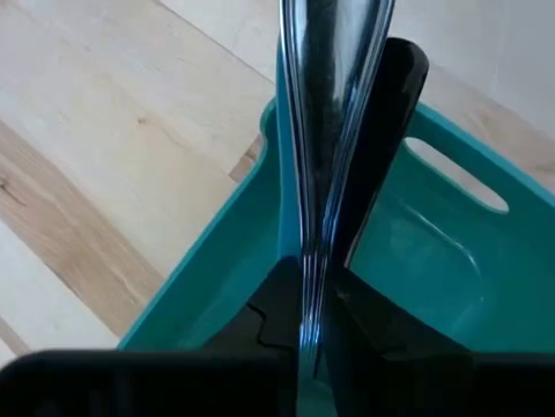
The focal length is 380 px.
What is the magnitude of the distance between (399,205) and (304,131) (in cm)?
7.7

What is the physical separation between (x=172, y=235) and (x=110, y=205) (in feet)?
0.12

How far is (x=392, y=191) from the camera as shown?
0.483 ft

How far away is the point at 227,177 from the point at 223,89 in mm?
40

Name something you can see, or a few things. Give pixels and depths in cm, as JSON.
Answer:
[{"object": "metal utensil handle", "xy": [325, 70], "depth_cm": 7.9}]

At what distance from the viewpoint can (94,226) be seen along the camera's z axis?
0.18 meters

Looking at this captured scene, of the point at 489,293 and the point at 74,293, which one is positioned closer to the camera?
the point at 489,293

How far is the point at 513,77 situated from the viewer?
0.14 meters

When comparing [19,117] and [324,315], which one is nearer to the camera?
[324,315]

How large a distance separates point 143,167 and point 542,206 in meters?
0.15

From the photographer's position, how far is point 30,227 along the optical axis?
0.606 ft

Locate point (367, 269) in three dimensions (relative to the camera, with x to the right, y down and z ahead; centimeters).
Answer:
(3.5, 2.4, 14.9)

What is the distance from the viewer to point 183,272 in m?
0.13

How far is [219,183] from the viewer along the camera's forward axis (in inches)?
6.56

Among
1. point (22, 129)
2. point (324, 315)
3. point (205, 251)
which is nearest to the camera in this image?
point (324, 315)

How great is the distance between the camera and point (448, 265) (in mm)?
143

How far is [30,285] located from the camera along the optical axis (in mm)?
183

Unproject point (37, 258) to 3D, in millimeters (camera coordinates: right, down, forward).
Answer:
(-117, 25, 183)
